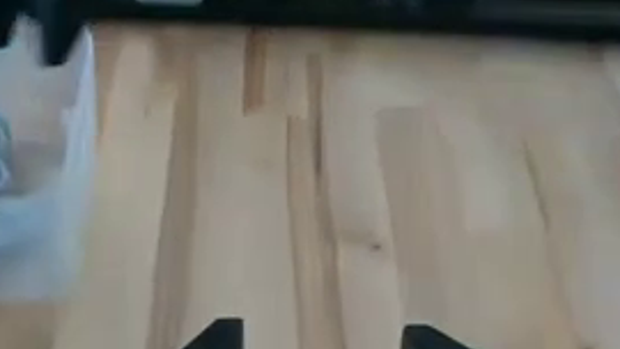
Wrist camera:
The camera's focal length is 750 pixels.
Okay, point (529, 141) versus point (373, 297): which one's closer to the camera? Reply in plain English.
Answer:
Point (373, 297) is in front.
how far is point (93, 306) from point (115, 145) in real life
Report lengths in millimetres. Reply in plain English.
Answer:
Around 120 millimetres.
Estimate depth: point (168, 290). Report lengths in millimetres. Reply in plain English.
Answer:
Estimated at 384 millimetres.
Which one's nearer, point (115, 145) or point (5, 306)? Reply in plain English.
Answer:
Point (5, 306), it seems.
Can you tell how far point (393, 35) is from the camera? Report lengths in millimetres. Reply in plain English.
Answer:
Maybe 570 millimetres.
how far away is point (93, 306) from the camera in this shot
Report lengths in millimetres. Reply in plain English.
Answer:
About 371 millimetres.
